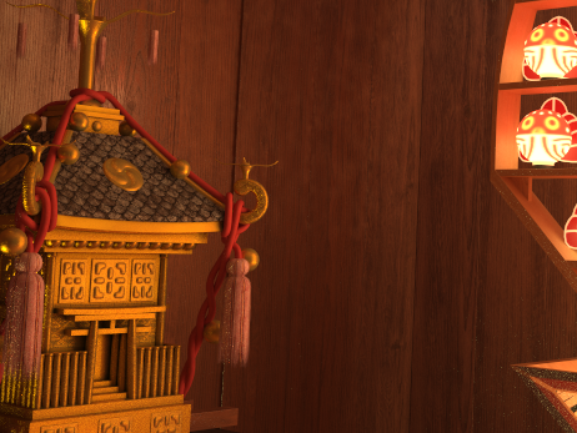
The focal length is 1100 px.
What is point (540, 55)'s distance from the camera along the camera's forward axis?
2653mm

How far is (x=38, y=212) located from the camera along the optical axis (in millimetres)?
2150

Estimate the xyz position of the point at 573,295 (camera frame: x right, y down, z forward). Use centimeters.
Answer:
(86, 24, 328)

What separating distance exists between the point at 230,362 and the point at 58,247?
1.49ft

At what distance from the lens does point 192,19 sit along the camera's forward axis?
309cm

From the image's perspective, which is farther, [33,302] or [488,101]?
[488,101]

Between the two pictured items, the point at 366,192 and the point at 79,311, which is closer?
the point at 79,311

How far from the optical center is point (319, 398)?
3454 millimetres

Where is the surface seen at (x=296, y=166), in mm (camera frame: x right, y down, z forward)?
(26, -152, 3369)

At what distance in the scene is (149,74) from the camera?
300 cm

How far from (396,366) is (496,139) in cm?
118

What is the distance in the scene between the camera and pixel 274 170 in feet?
10.9

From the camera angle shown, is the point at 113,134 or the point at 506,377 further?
the point at 506,377

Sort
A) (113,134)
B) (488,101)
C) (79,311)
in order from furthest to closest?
(488,101) → (113,134) → (79,311)

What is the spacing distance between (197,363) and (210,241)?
34 cm

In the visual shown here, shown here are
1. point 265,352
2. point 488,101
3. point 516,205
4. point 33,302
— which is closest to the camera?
point 33,302

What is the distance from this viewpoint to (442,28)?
371 cm

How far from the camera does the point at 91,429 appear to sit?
233 cm

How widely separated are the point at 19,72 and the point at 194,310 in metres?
0.81

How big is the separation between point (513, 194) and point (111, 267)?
98cm

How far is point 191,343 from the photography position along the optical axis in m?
2.55

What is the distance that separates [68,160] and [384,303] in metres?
1.61

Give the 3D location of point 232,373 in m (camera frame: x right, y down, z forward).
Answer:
(-0.15, 0.44, 3.21)
